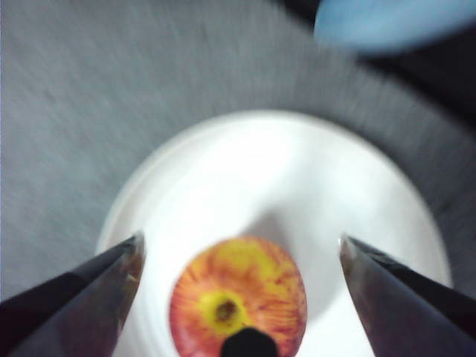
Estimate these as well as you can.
With respect to the image's vertical axis, is the apple displaced down or up from the plate at pixel (286,178)?
down
In the photo, do the fingertips sit to the right or to the left of the plate at pixel (286,178)?
left
